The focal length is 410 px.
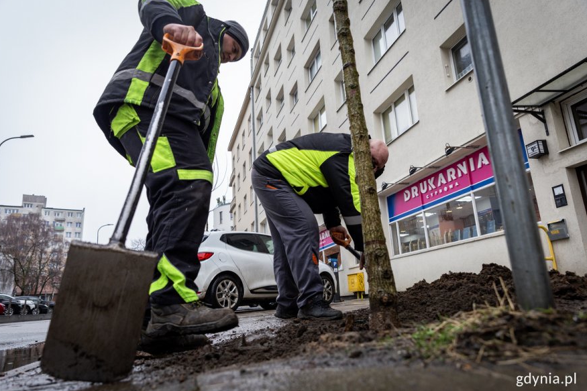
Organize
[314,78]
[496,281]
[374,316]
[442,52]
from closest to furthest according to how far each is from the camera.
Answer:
[374,316] < [496,281] < [442,52] < [314,78]

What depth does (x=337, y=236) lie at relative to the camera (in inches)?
164

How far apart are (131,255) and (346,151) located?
2.34m

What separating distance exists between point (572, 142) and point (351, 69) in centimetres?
539

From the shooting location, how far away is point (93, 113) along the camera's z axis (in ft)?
7.93

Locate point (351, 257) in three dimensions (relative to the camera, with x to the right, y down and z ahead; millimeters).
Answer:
(1882, 2013, 13215)

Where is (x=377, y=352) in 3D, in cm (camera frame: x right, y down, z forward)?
(26, 48, 126)

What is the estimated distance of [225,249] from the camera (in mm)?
7399

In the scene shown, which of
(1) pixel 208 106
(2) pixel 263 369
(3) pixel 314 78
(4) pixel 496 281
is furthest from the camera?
(3) pixel 314 78

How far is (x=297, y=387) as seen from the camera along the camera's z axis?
101 centimetres

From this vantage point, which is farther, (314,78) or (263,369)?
(314,78)

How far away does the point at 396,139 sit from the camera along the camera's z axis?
1071cm

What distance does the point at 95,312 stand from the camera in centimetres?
141

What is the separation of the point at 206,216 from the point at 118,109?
79 centimetres

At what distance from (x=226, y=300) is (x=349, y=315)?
5449mm

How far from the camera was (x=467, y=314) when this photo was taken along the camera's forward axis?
1434 mm

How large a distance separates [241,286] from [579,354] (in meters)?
6.74

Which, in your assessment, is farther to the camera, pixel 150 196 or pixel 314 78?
pixel 314 78

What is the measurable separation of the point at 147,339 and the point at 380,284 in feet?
3.84

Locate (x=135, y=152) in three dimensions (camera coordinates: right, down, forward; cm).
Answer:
(-87, -24, 226)

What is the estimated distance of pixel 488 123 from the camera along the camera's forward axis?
4.65 ft

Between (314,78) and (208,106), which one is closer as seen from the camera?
(208,106)

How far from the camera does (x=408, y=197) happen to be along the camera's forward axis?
35.2 ft
